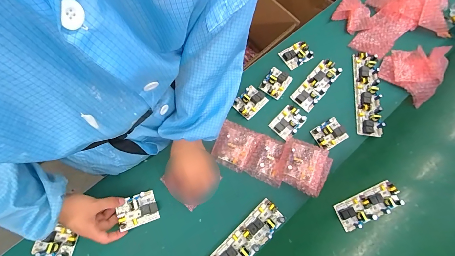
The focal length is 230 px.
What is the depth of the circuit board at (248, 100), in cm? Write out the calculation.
Opposite edges: (261, 91), (239, 113)
Actual size ≈ 8.1 cm
Size in the image = √((261 - 239)² + (113 - 91)²) = 31 px
Distance = focal length × actual size / size in the image = 230 × 8.1 / 31 = 60.1 cm
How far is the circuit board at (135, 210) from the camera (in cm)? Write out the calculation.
Opposite edges: (117, 217), (156, 203)
Actual size ≈ 8.8 cm
Size in the image = √((156 - 117)² + (217 - 203)²) = 41 px
Distance = focal length × actual size / size in the image = 230 × 8.8 / 41 = 49.4 cm
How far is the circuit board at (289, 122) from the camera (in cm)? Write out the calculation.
Opposite edges: (299, 109), (277, 133)
Actual size ≈ 8.5 cm
Size in the image = √((299 - 277)² + (133 - 109)²) = 33 px
Distance = focal length × actual size / size in the image = 230 × 8.5 / 33 = 59.2 cm
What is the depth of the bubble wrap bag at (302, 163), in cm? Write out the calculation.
Opposite edges: (279, 158), (327, 175)
Actual size ≈ 11.6 cm
Size in the image = √((327 - 279)² + (175 - 158)²) = 51 px
Distance = focal length × actual size / size in the image = 230 × 11.6 / 51 = 52.3 cm
